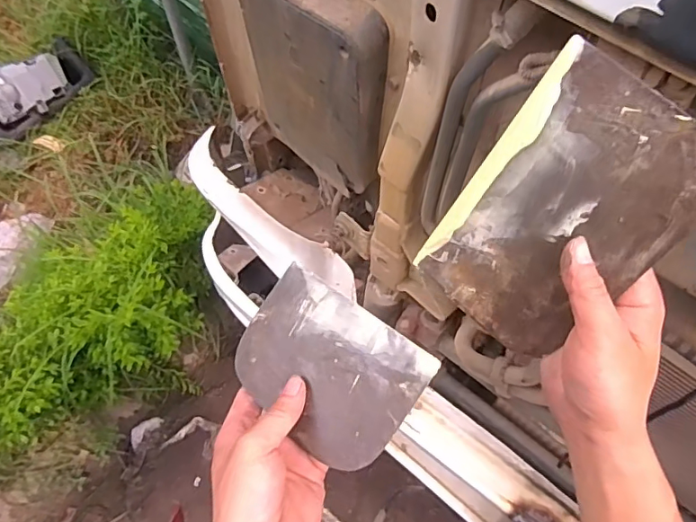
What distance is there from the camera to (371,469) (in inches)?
77.82

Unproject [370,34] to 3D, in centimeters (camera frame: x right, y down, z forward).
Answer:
(2.8, -27.1, 61.8)

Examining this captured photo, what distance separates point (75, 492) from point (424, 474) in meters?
1.381

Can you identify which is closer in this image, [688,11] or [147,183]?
[688,11]

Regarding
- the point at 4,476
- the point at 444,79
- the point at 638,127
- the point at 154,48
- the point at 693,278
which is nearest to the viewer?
the point at 638,127

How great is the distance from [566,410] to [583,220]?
119 mm

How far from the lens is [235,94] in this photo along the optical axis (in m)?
1.061

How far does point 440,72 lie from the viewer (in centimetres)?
55.0

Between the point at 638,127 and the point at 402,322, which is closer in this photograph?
the point at 638,127

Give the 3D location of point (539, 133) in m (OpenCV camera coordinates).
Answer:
(0.115, -0.077, 0.307)

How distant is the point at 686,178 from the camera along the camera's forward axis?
0.269 metres

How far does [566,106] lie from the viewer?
294 millimetres

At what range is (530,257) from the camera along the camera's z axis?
33.9 cm

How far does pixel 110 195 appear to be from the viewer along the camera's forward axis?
231.6cm

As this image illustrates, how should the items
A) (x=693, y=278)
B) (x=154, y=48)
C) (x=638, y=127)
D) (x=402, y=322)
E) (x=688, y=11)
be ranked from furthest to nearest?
(x=154, y=48), (x=402, y=322), (x=693, y=278), (x=688, y=11), (x=638, y=127)

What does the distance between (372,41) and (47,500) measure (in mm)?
2091

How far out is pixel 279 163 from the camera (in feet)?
4.421

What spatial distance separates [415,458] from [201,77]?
2039mm

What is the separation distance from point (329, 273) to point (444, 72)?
70.3cm

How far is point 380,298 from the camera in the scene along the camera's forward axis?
1091 mm

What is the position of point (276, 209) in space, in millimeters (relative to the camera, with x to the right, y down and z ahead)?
(-167, -121, 1243)

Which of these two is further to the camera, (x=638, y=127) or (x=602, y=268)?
(x=602, y=268)

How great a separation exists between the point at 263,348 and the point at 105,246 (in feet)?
5.858
